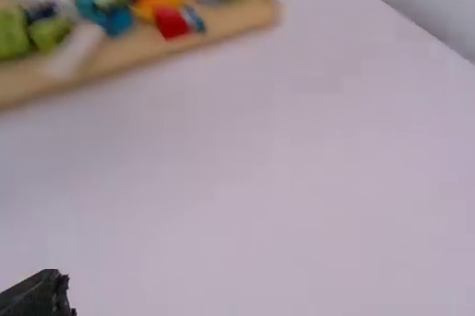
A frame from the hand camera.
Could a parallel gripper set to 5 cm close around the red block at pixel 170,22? yes
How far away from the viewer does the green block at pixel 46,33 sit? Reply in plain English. The green block at pixel 46,33 lies at roughly 48.1 cm from the camera.
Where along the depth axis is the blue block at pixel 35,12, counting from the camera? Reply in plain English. In this image, the depth of the blue block at pixel 35,12 is roughly 50.4 cm.
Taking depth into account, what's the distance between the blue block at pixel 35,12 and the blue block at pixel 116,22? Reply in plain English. The distance of the blue block at pixel 35,12 from the blue block at pixel 116,22 is about 9.3 cm.
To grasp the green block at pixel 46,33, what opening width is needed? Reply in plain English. Width-wise, the green block at pixel 46,33 comes in at 4.6 cm.
